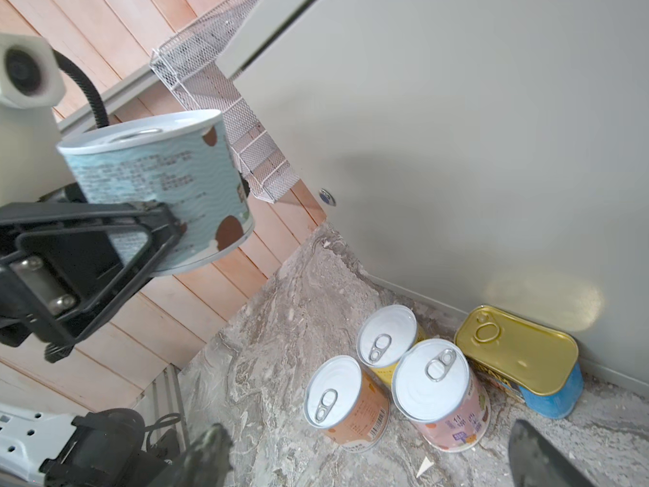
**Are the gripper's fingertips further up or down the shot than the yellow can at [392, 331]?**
down

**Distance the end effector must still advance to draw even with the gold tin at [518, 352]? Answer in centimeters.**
14.9 cm

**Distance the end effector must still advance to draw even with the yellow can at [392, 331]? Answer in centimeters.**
21.9 cm

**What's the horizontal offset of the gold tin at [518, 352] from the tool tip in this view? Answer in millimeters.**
133 mm right

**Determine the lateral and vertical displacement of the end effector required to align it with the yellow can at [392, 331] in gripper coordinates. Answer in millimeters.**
33 mm right, 142 mm down

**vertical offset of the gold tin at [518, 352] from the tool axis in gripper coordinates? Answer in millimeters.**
106 mm down

